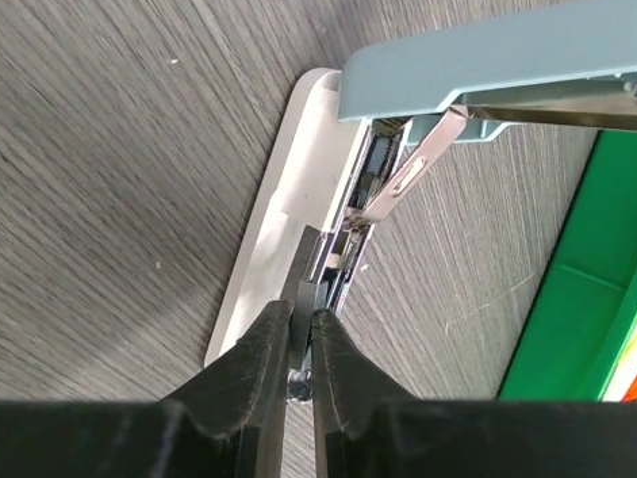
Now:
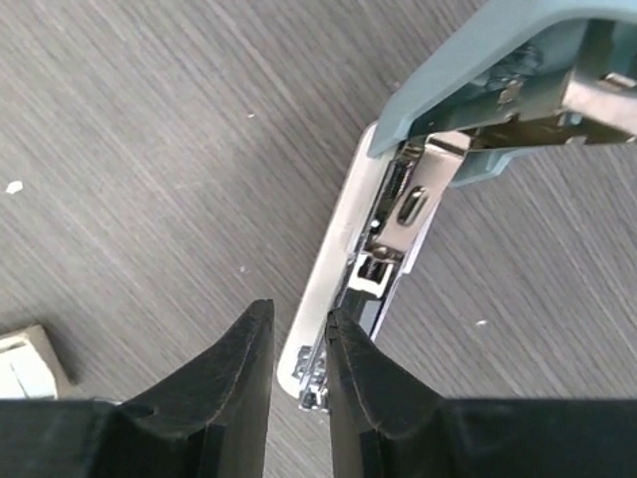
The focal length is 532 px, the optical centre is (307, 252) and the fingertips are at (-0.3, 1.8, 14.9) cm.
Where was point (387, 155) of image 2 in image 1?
[372, 118]
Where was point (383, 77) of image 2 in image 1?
[313, 20]
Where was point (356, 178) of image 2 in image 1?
[305, 138]
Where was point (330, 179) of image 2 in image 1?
[257, 140]
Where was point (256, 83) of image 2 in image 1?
[181, 15]
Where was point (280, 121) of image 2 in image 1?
[208, 69]
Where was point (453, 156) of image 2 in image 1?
[461, 124]
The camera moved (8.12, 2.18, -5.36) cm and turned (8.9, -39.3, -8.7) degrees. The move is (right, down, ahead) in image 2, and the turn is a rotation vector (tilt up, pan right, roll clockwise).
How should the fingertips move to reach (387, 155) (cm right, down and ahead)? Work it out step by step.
In image 1: (372, 118)
Lens distortion: small
Without the rotation = (372, 118) rotated by (-8.9, 39.3, 8.7) degrees = (876, 219)
Shift in x = 876 - 387 = 489 px
Pixels from centre = 876 - 307 = 569 px
Depth = (focal length * move right - pixels from centre * move ahead) / shift = (532 * 8.12 - 569 * (-5.36)) / 489 = (4319.84 - (-3049.84)) / 489 = 7369.68 / 489 = 15.1 cm
Right of the camera = (x - centre x) * depth / focal length = (387 - 307) * 15.1 / 532 = 2.3 cm
Down from the camera = (y - centre y) * depth / focal length = (155 - 252) * 15.1 / 532 = -2.8 cm
Offset = (right, down, depth) - fingertips = (2.3, -2.8, 15.1) - (-0.3, 1.8, 14.9) = (2.6, -4.6, 0.2) cm
Between the fingers? no
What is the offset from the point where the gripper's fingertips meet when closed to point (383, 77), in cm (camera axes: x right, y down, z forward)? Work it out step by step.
In image 1: (313, 20)
Lens distortion: small
Without the rotation = (313, 20) rotated by (-8.9, 39.3, 8.7) degrees = (780, 96)
Shift in x = 780 - 383 = 397 px
Pixels from centre = 780 - 307 = 473 px
Depth = (focal length * move right - pixels from centre * move ahead) / shift = (532 * 8.12 - 473 * (-5.36)) / 397 = (4319.84 - (-2535.28)) / 397 = 6855.12 / 397 = 17.3 cm
Right of the camera = (x - centre x) * depth / focal length = (383 - 307) * 17.3 / 532 = 2.5 cm
Down from the camera = (y - centre y) * depth / focal length = (77 - 252) * 17.3 / 532 = -5.7 cm
Offset = (right, down, depth) - fingertips = (2.5, -5.7, 17.3) - (-0.3, 1.8, 14.9) = (2.8, -7.5, 2.4) cm
Between the fingers? no
